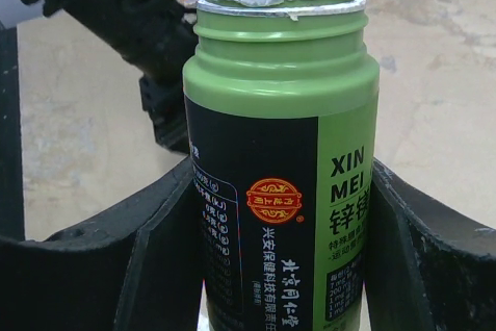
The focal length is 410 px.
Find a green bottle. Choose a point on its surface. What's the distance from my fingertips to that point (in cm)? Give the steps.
Where the fingertips would meet: pixel (284, 158), depth ≈ 14.9 cm
Green bottle: pixel (281, 76), depth ≈ 8.4 cm
Ahead = object depth - fingertip depth = 8.4 - 14.9 = -6.5 cm
Right of the fingertips ≈ 0.0 cm
Down from the fingertips ≈ -2.5 cm
Straight-line distance = sqrt(ahead^2 + right^2 + down^2) = sqrt((-6.5)^2 + 0.0^2 + (-2.5)^2) = 7.0 cm
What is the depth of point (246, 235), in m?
0.096
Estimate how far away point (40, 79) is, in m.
0.555
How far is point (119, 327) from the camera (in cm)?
6.7
